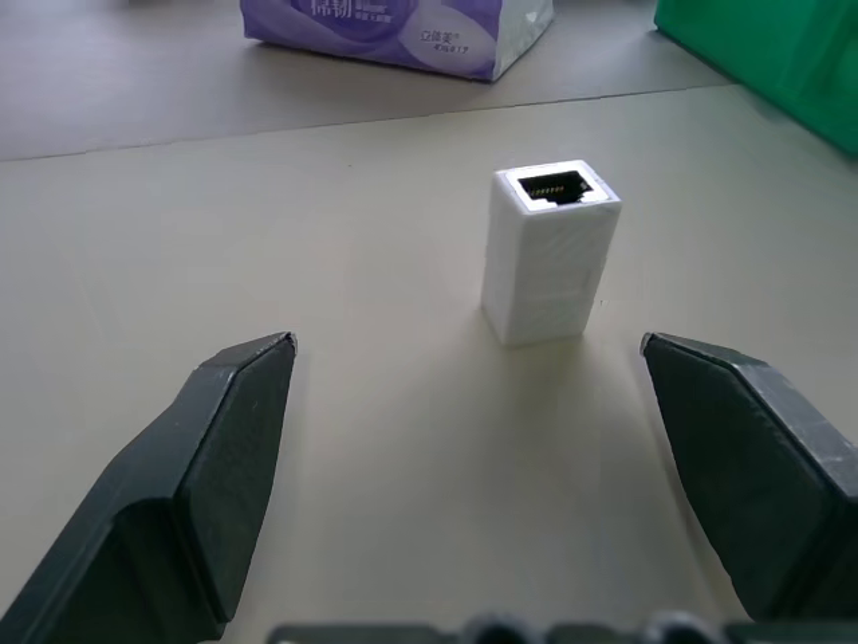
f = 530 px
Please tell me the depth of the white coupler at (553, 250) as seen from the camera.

102 millimetres

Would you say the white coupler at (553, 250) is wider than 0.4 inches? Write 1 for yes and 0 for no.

1

